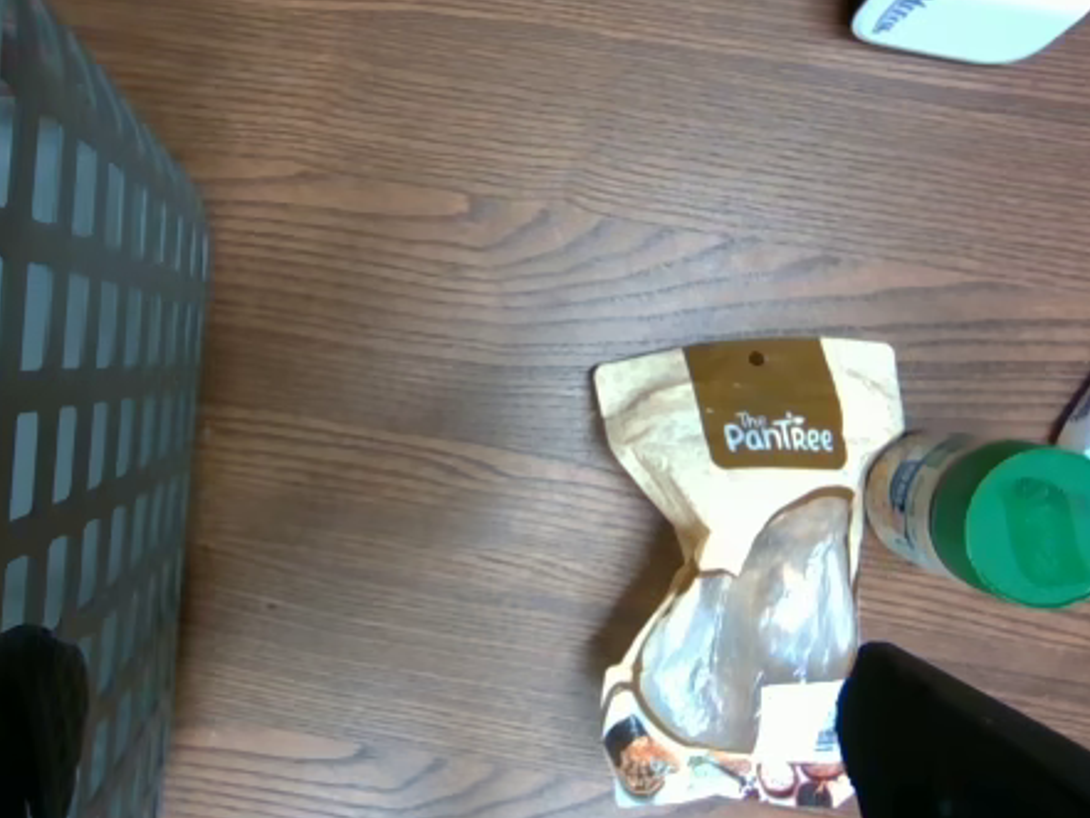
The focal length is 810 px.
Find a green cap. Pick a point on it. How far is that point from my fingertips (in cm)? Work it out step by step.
Where the fingertips would meet: at (448, 677), depth ≈ 9.5 cm
Green cap: at (1026, 510), depth ≈ 32.0 cm
Ahead = object depth − fingertip depth = 32.0 − 9.5 = 22.5 cm
Right of the fingertips ≈ 23.1 cm
Down from the fingertips ≈ 1.4 cm
Distance = √(ahead² + right² + down²) = √(22.5² + 23.1² + 1.4²) = 32.3 cm
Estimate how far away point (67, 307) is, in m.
0.202
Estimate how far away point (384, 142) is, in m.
0.404
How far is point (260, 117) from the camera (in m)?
0.404
